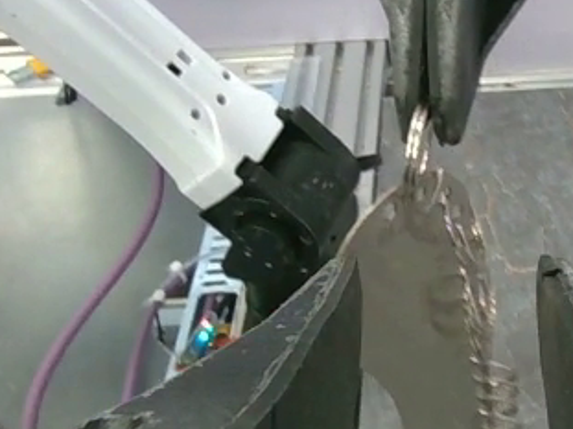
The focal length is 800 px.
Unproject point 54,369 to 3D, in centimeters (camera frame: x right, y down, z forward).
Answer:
(-15.0, 10.3, 58.2)

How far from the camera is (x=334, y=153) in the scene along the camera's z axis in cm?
48.6

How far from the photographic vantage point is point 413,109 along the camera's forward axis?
0.150m

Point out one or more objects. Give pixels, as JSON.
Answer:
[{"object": "keyring", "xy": [426, 328]}]

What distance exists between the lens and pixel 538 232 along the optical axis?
1.878 ft

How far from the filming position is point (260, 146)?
0.462 meters

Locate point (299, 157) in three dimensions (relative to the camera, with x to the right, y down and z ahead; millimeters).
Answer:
(9, -33, 474)

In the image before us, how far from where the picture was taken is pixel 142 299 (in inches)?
23.93

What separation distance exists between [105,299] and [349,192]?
8.61 inches

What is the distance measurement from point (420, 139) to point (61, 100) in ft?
2.267

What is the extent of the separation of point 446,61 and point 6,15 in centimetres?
33.6

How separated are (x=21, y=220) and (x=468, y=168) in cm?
36.1

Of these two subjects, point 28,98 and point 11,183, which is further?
point 28,98

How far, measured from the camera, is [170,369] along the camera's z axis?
1.832 ft

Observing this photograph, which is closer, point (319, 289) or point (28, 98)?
point (319, 289)

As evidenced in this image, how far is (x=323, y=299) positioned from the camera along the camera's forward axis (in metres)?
0.123

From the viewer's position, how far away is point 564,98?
66.6 centimetres

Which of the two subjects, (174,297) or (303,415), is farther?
(174,297)
